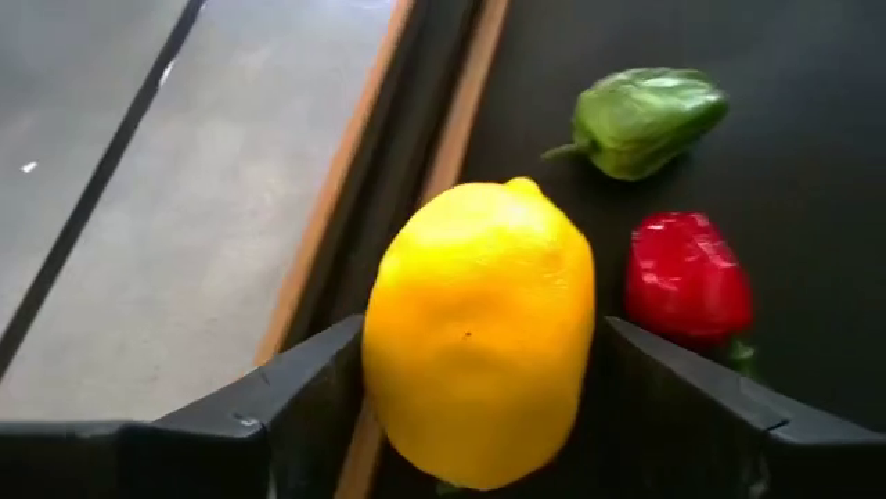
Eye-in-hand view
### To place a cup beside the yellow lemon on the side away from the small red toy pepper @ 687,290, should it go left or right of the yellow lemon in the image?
Left.

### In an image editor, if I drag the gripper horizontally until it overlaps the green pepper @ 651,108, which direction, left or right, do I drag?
Right.

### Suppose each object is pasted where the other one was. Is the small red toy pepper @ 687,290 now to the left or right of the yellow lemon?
Left.

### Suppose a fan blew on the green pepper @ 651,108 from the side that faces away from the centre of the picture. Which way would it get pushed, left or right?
Left.

